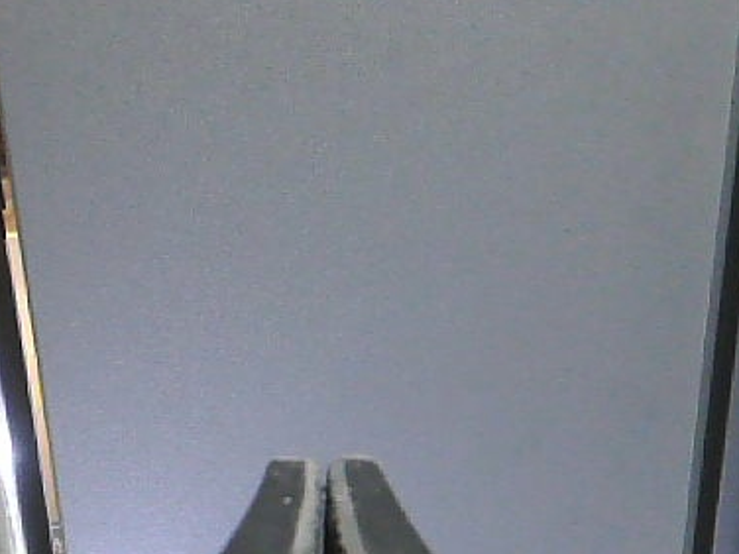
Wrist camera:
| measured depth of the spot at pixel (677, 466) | 0.57 meters |
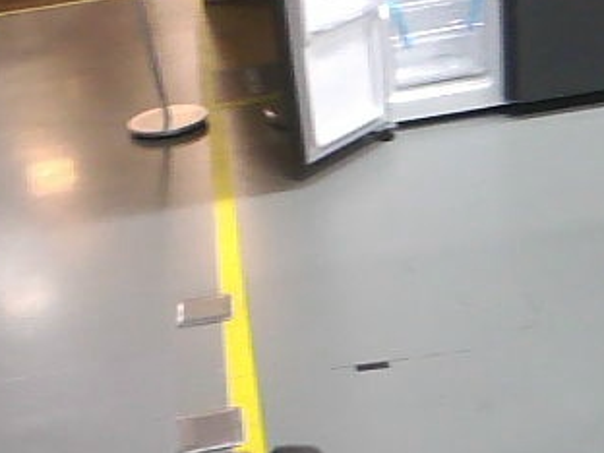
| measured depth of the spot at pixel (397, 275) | 2.15 meters |
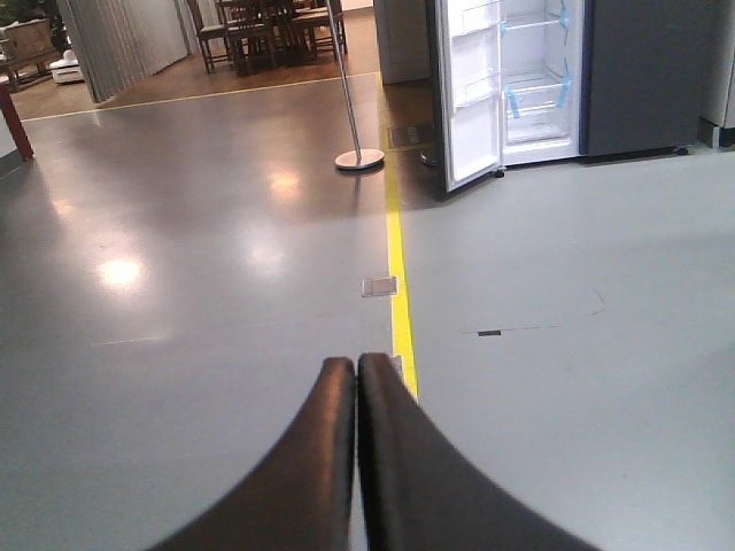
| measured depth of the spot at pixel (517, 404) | 1.32 meters |
